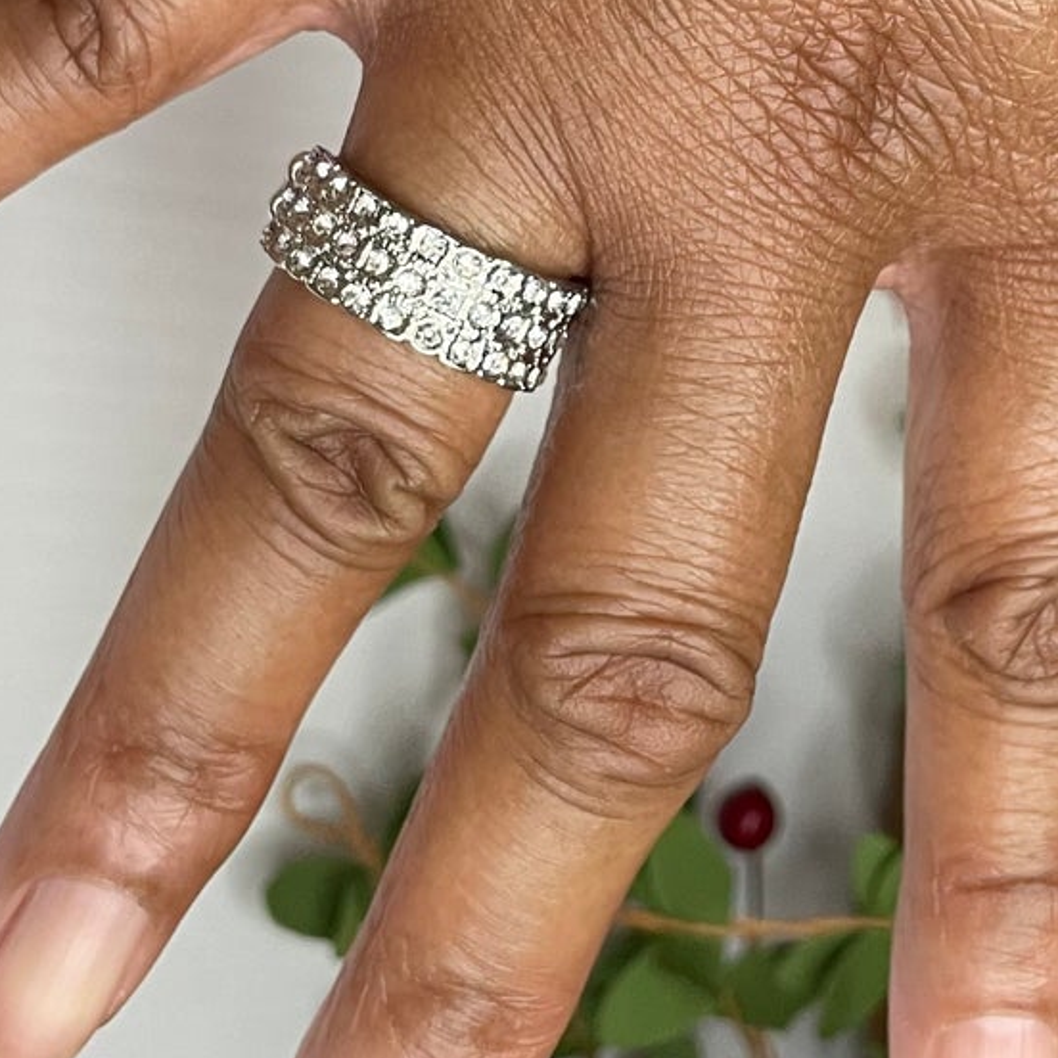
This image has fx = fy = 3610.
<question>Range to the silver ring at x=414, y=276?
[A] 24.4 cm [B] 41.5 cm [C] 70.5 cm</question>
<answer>A</answer>
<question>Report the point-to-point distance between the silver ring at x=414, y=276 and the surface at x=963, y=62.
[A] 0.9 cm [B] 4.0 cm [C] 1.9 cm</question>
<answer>B</answer>
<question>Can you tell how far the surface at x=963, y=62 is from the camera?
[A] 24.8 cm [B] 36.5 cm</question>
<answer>A</answer>
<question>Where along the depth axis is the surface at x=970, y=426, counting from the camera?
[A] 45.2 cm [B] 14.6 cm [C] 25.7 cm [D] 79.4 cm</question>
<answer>C</answer>
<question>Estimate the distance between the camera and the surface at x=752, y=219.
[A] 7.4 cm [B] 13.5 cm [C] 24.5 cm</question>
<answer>C</answer>
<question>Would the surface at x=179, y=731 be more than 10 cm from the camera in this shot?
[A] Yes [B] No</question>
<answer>A</answer>
